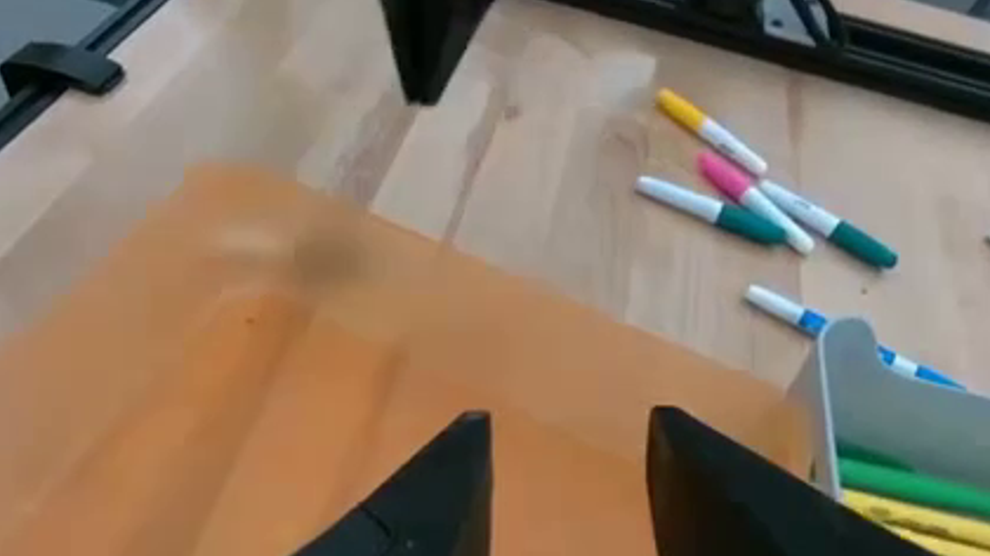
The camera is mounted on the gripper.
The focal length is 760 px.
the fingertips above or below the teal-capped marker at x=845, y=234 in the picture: Below.
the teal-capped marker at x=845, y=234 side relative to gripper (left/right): Right.
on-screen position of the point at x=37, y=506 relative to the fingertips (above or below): Below.
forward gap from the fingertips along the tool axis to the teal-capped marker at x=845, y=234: 0.327 meters.
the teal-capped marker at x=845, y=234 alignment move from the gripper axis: 0.193 meters to the right / 0.058 meters down.
